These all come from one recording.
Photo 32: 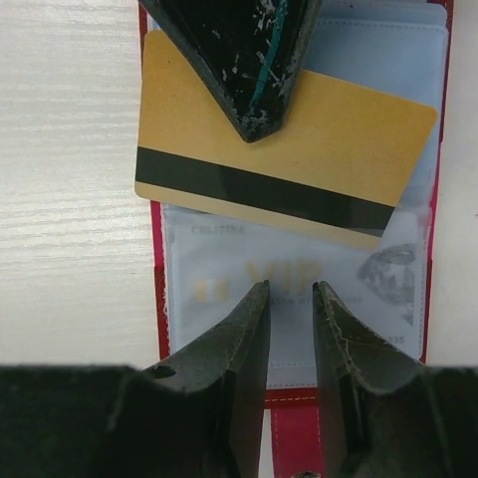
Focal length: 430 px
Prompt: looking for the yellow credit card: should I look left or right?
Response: right

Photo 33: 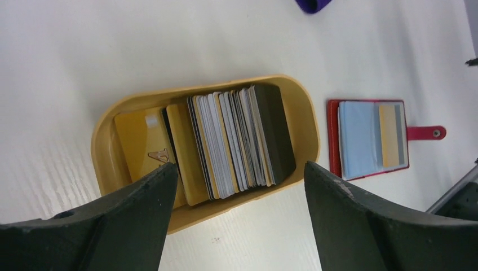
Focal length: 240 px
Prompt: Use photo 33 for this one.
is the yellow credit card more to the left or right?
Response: left

